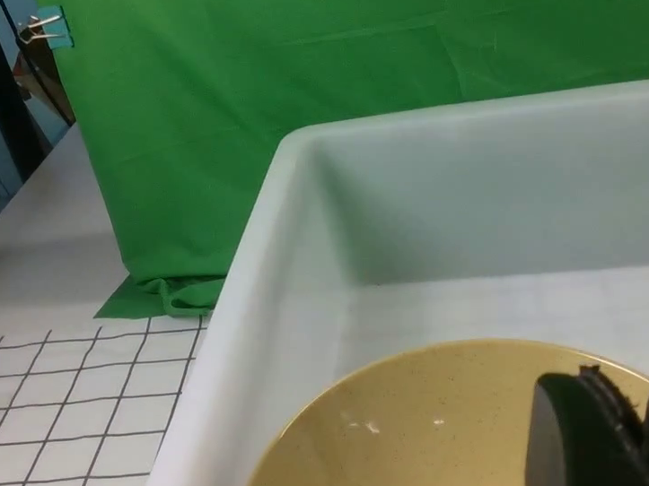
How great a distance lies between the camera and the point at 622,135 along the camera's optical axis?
0.610 meters

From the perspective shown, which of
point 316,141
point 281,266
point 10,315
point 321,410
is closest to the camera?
point 321,410

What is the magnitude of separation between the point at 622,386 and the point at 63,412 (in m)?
0.435

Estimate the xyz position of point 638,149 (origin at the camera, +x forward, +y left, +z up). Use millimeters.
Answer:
(614, -236, 71)

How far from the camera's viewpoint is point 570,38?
2.019ft

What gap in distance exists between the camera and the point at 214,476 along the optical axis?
15.02 inches

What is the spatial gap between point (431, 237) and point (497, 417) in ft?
0.849

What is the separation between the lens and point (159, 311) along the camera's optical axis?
74.8 centimetres

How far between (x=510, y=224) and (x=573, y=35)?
0.155m

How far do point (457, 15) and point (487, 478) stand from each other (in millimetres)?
348

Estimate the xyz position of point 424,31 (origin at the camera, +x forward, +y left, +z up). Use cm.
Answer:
(62.2, -7.7, 16.3)

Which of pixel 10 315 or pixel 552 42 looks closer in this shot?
pixel 552 42

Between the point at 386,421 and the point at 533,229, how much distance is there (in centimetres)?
28.2

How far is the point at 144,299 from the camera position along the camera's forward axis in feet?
2.514

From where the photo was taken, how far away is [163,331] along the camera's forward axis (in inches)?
28.34

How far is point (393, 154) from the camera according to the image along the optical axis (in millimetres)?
642

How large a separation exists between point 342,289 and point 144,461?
212mm

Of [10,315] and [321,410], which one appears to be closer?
[321,410]

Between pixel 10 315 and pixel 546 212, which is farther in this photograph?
pixel 10 315

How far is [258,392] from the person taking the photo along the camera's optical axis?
0.452 metres

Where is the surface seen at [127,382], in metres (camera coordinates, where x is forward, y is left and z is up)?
(0.667, 0.161, -0.115)

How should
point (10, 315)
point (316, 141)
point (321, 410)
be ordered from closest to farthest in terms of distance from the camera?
point (321, 410), point (316, 141), point (10, 315)

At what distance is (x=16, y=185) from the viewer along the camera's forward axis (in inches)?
48.78
